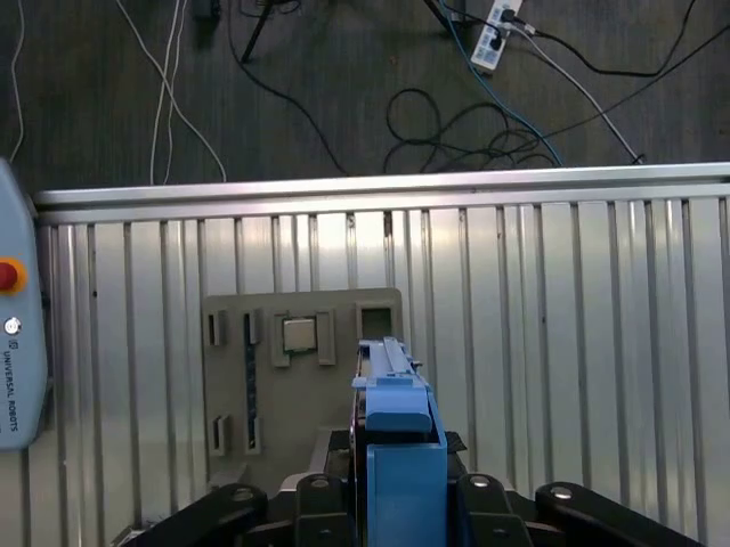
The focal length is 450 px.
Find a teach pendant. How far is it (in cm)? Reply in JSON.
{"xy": [18, 341], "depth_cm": 44.4}
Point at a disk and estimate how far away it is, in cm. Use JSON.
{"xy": [403, 450], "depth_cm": 12.1}
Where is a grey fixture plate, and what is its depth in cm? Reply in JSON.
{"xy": [302, 376], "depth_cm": 47.1}
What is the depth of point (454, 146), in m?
1.324
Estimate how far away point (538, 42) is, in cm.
133.3
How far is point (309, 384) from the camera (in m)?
0.471
